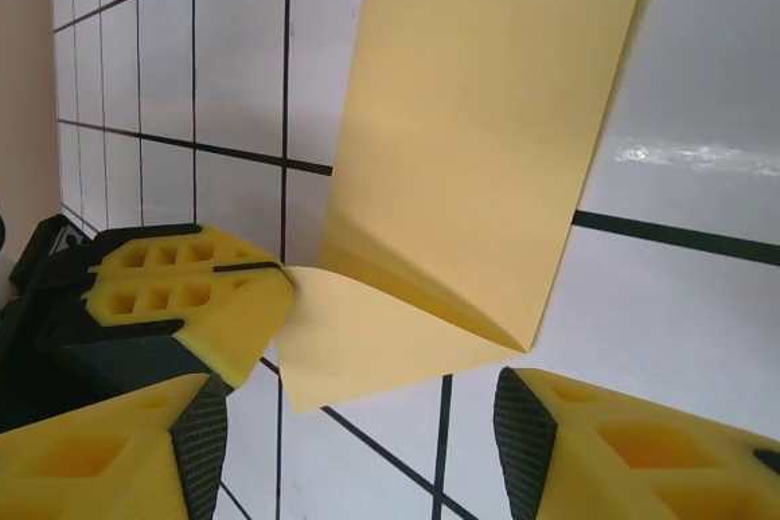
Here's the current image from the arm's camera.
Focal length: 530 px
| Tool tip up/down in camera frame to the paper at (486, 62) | up |
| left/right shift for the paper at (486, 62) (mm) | 36 to the right |
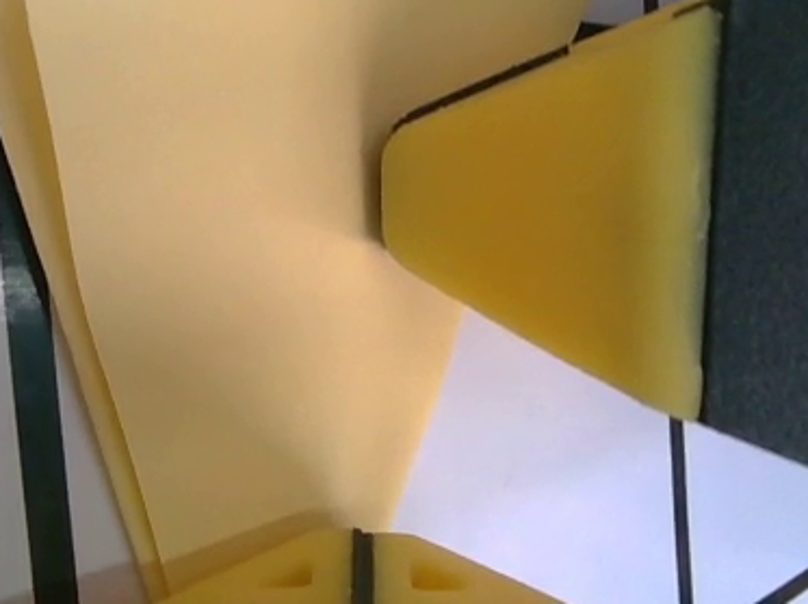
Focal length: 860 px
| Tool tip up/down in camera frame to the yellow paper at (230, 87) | up |
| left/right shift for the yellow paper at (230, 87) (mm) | 14 to the left |
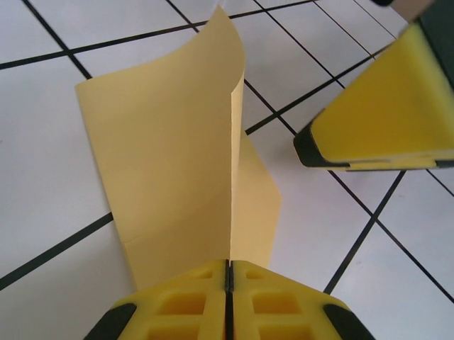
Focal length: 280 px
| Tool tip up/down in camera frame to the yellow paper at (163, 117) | up |
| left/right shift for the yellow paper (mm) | 39 to the left |
